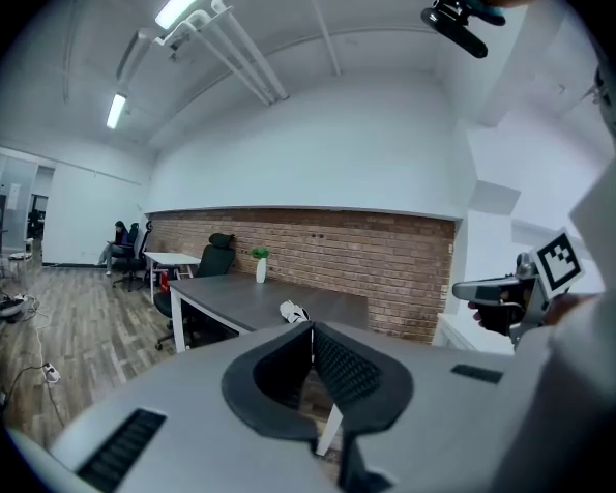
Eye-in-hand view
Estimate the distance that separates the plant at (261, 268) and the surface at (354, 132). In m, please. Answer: The distance is about 1.415 meters.
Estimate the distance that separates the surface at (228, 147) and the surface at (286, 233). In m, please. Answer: The distance is about 1.420 meters.
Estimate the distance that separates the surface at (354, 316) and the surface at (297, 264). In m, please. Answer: The distance is about 0.728 meters.
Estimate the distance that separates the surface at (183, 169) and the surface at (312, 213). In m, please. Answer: The distance is about 2.451 meters.
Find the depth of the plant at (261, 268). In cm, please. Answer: Somewhere near 123.7 centimeters.
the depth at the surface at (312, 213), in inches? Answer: It's 53.9 inches away.
